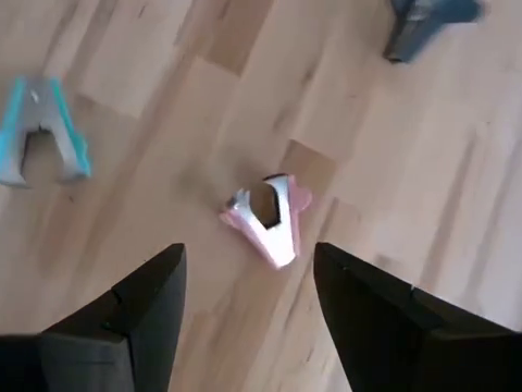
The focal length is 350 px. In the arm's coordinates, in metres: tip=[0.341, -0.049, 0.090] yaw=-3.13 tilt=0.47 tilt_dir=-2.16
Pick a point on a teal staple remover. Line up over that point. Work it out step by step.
Teal staple remover: pixel (34, 111)
Spot straight below the gripper: (192, 231)
Gap right in the picture ≈ -0.085 m
Gap up in the picture ≈ 0.063 m
Picture right, in the arm's axes = (cos(yaw), sin(yaw)) = (cos(-3.13), sin(-3.13)) = (-1.000, -0.012)
Picture up, in the arm's axes = (-sin(yaw), cos(yaw)) = (0.012, -1.000)
Move = gap right × picture right + gap up × picture up = -0.085 × (-1.000, -0.012) + 0.063 × (0.012, -1.000) = (0.086, -0.062) m
Target = tip + move = (0.341, -0.049) + (0.086, -0.062) = (0.427, -0.111) m
Distance to move = √(0.086² + (-0.062)²) = 0.106 m
Lined up before moving (within 0.02 m)? 0.106 ≥ 0.02, so no
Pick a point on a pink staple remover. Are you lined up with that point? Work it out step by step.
Pink staple remover: pixel (280, 244)
Spot straight below the gripper: (192, 231)
Gap right in the picture ≈ 0.053 m
Gap up in the picture ≈ -0.009 m
Picture right, in the arm's axes = (cos(yaw), sin(yaw)) = (cos(-3.13), sin(-3.13)) = (-1.000, -0.012)
Picture up, in the arm's axes = (-sin(yaw), cos(yaw)) = (0.012, -1.000)
Move = gap right × picture right + gap up × picture up = 0.053 × (-1.000, -0.012) + (-0.009) × (0.012, -1.000) = (-0.053, 0.008) m
Target = tip + move = (0.341, -0.049) + (-0.053, 0.008) = (0.288, -0.041) m
Distance to move = √((-0.053)² + 0.008²) = 0.054 m
Lined up (within 0.02 m)? 0.054 ≥ 0.02, so no
